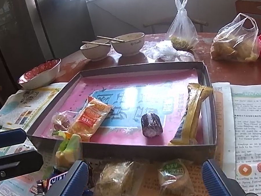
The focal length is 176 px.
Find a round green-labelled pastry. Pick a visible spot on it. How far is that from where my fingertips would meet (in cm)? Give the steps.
Where the fingertips would meet: at (147, 163), depth ≈ 12.9 cm
Round green-labelled pastry: at (174, 174), depth ≈ 18.2 cm
Ahead = object depth − fingertip depth = 18.2 − 12.9 = 5.3 cm
Right of the fingertips ≈ 2.9 cm
Down from the fingertips ≈ 2.8 cm
Straight-line distance = √(ahead² + right² + down²) = √(5.3² + 2.9² + 2.8²) = 6.7 cm
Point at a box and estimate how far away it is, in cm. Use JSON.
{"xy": [148, 148], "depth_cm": 20.1}
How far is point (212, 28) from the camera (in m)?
1.17
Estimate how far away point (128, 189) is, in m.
0.19
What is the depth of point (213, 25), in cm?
115.9
